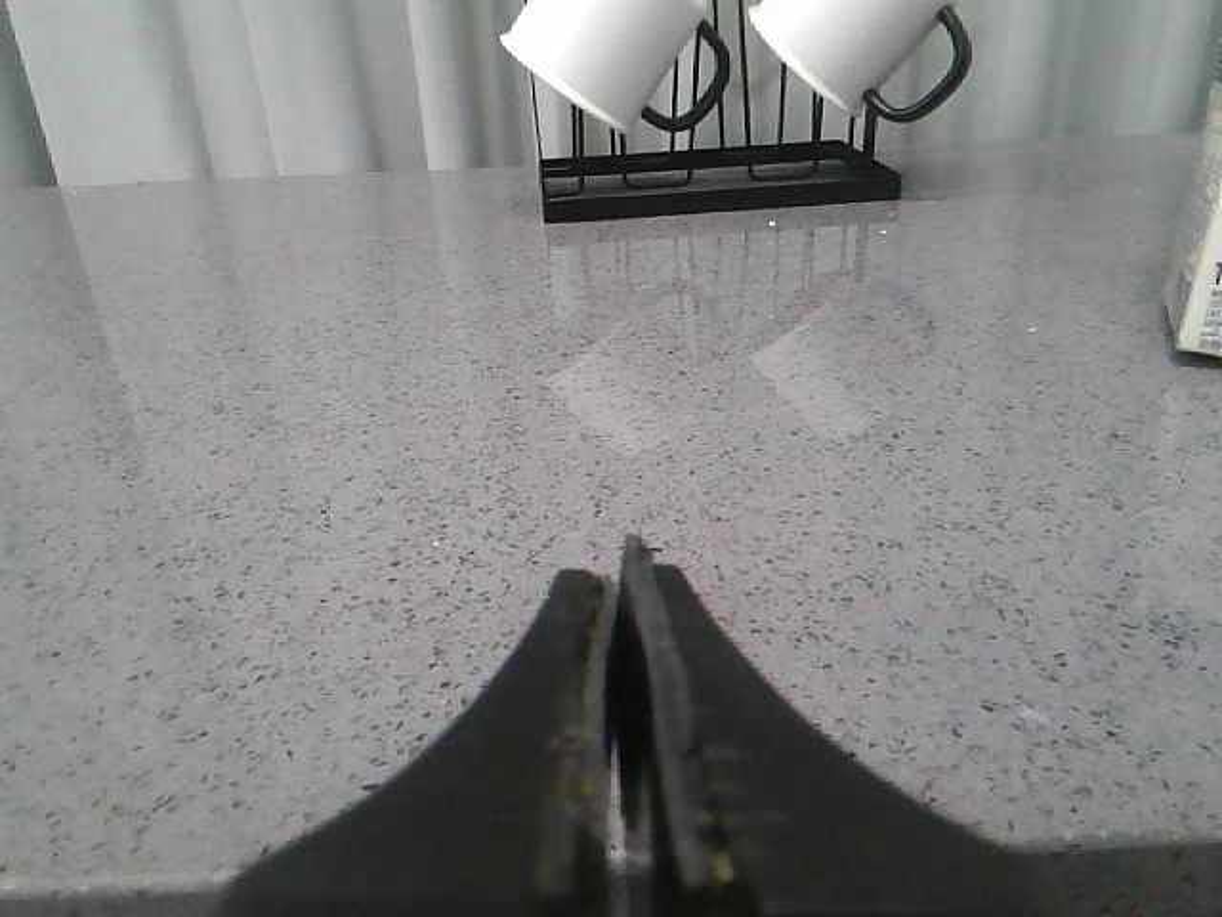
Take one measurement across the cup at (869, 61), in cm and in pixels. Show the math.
True size ≈ 10.3 cm
Opposite edges: (783, 61), (970, 61)
Apparent size = 970 − 783 = 187 px
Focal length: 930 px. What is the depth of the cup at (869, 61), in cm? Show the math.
Depth = focal length × true size ÷ apparent size = 930 × 10.3 ÷ 187 = 51.2 cm
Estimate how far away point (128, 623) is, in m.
0.244
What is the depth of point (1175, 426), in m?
0.311
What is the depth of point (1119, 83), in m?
0.769
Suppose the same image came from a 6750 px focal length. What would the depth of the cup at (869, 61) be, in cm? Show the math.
Depth = focal length × true size ÷ apparent size = 6750 × 10.3 ÷ 187 = 371.8 cm
